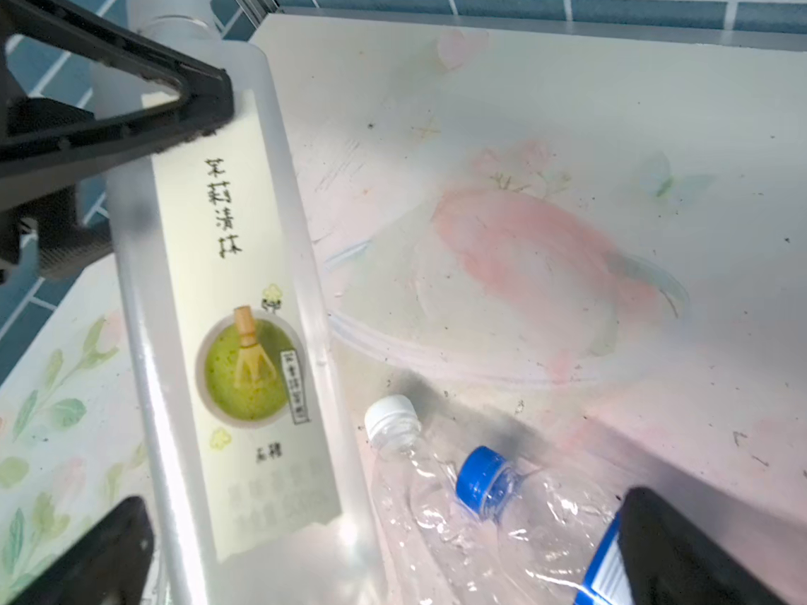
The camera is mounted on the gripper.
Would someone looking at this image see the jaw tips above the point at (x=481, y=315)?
No

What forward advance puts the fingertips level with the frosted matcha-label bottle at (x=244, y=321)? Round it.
Around 5 centimetres

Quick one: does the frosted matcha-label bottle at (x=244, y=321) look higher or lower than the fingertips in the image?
Higher

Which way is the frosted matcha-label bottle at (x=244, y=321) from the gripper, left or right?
Left

